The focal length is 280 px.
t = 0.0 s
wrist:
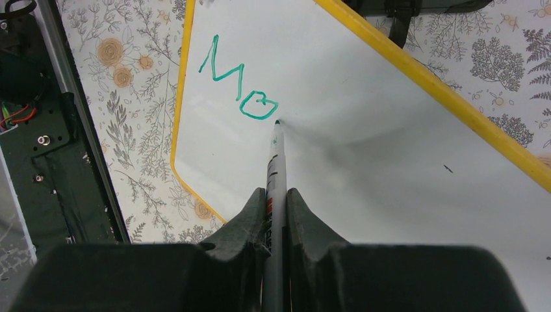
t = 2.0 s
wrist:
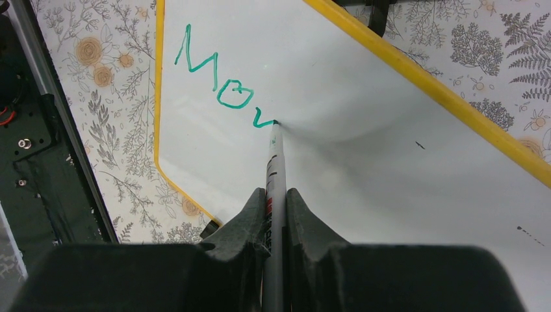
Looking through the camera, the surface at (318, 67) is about 142 mm away.
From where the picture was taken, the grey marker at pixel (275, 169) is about 145 mm away.
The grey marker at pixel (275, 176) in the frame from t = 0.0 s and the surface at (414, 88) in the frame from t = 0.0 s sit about 76 mm from each other.
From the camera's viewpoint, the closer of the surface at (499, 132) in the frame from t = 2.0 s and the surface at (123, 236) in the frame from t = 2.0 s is the surface at (499, 132) in the frame from t = 2.0 s.
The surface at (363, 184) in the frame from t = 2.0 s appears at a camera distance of 176 mm.
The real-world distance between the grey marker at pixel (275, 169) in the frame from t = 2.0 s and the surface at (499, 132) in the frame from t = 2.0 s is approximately 100 mm.
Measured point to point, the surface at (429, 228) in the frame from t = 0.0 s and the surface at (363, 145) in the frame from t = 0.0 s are 66 mm apart.
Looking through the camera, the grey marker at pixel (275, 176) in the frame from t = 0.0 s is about 141 mm away.
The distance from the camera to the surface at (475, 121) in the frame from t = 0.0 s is 117 mm.
